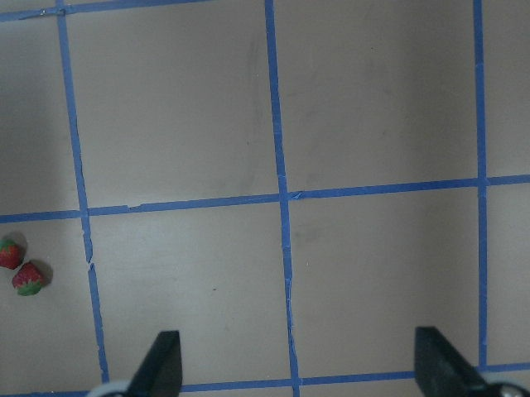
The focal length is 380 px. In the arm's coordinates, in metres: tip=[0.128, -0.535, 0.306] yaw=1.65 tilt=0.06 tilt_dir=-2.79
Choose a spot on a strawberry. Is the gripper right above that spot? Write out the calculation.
Strawberry: at (28, 281)
Spot straight below the gripper: (282, 234)
Offset right in the picture ~ -0.302 m
Offset up in the picture ~ -0.047 m
Picture right, in the arm's axes = (cos(yaw), sin(yaw)) = (cos(1.65), sin(1.65)) = (-0.079, 0.997)
Picture up, in the arm's axes = (-sin(yaw), cos(yaw)) = (-0.997, -0.079)
Move = offset right * picture right + offset up * picture up = -0.302 * (-0.079, 0.997) + (-0.047) * (-0.997, -0.079) = (0.071, -0.297) m
Goal = tip + move = (0.128, -0.535) + (0.071, -0.297) = (0.199, -0.832) m
Distance to move = sqrt(0.071**2 + (-0.297)**2) = 0.305 m
Lined up (within 0.02 m)? 0.305 >= 0.02, so no
